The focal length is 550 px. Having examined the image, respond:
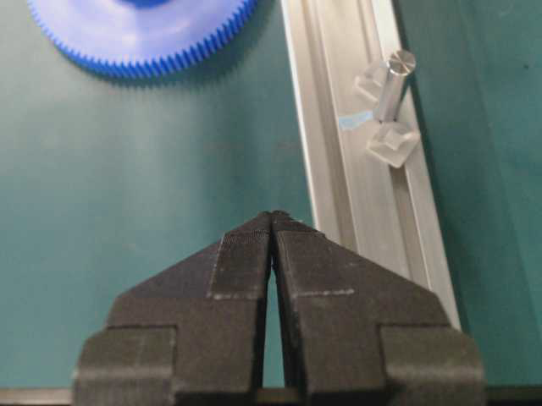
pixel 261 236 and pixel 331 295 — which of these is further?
pixel 261 236

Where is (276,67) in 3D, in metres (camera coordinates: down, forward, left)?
(-0.086, 0.327, -0.005)

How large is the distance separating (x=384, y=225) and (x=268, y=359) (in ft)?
0.296

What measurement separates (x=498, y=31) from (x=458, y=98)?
49 mm

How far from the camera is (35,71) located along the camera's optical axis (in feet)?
1.132

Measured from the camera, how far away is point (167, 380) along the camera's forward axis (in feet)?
0.255

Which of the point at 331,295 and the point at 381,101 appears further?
the point at 381,101

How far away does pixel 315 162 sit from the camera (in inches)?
11.37

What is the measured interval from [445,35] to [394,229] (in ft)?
0.422

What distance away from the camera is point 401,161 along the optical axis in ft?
0.908

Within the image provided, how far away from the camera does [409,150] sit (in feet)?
0.908

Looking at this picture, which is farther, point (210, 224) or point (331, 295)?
point (210, 224)

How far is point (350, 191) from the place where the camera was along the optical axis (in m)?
0.282

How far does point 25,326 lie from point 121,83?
15.2cm

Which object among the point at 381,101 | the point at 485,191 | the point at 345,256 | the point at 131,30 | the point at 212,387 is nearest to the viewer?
the point at 212,387

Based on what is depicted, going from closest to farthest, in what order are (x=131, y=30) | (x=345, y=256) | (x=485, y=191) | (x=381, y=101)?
(x=345, y=256) < (x=381, y=101) < (x=485, y=191) < (x=131, y=30)

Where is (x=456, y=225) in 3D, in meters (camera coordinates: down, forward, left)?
(0.007, 0.291, -0.100)

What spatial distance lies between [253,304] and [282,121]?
0.232 meters

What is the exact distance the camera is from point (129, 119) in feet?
1.079

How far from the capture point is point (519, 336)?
27.3cm

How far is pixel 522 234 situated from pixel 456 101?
82mm

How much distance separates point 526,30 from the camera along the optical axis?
31.7 centimetres

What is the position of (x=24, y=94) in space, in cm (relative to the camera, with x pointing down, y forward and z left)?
(-7.3, 34.1, 15.1)
